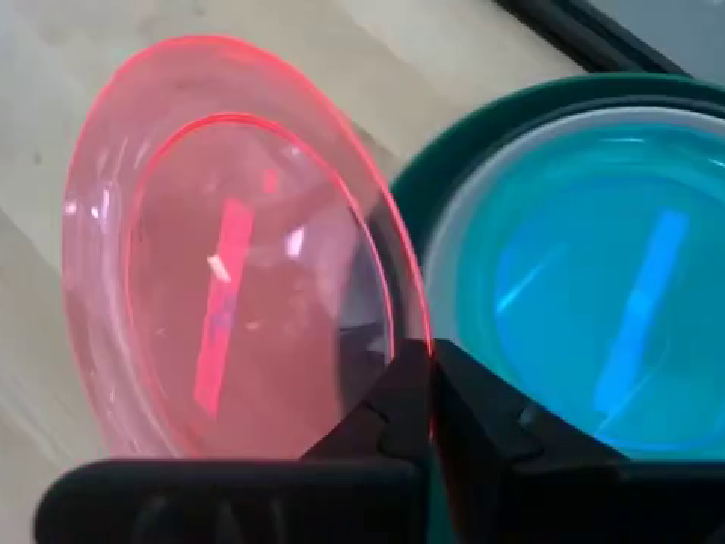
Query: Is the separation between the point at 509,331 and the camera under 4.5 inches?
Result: Nope.
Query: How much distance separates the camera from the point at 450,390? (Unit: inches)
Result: 3.2 inches.
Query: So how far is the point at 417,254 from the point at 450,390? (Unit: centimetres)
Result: 13.4 centimetres.
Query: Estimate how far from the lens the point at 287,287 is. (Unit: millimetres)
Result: 151 millimetres.
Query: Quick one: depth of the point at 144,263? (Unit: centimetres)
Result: 16.6 centimetres.
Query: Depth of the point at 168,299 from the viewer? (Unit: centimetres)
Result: 16.4 centimetres.
